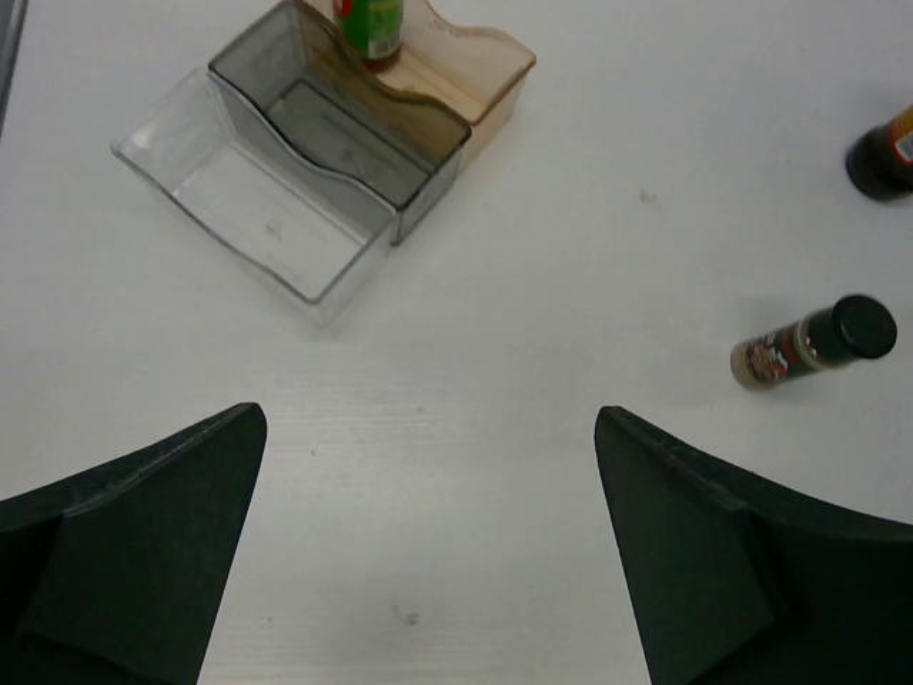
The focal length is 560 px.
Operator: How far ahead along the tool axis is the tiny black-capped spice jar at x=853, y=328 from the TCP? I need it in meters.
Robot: 0.131 m
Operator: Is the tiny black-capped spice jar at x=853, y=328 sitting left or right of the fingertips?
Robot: right
